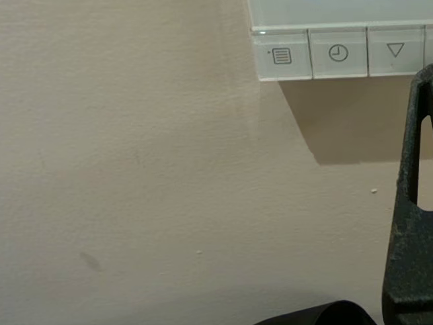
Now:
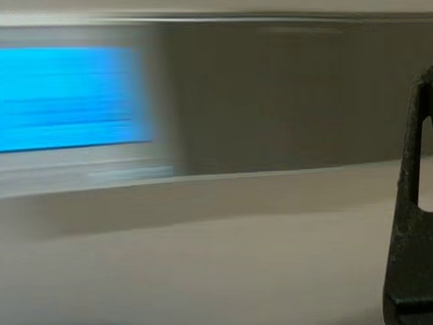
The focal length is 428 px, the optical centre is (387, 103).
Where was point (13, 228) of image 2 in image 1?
[254, 163]
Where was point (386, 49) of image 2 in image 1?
out of view
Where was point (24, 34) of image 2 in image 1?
out of view
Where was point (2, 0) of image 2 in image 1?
out of view
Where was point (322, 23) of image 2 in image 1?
out of view
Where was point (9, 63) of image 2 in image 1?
out of view
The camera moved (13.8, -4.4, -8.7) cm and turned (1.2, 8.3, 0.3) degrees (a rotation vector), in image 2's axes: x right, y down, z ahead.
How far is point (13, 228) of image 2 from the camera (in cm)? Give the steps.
In image 1: (254, 163)
Lens distortion: too large to triangulate
Estimated depth ~ 23.6 cm
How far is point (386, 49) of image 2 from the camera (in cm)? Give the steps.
In image 1: out of view, so can't triangulate
Estimated depth ~ 21.9 cm
